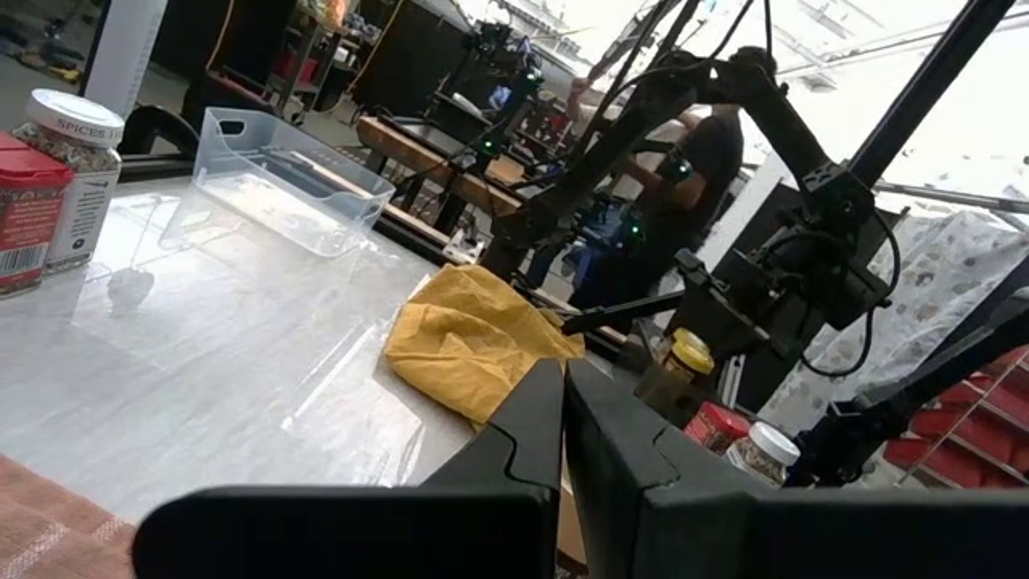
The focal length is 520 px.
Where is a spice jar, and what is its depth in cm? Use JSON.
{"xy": [73, 129], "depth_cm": 30.3}
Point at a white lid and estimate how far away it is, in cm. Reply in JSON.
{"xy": [769, 439], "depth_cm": 46.8}
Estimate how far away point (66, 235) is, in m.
0.331
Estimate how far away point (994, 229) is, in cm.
223.8
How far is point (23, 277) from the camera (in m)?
0.307
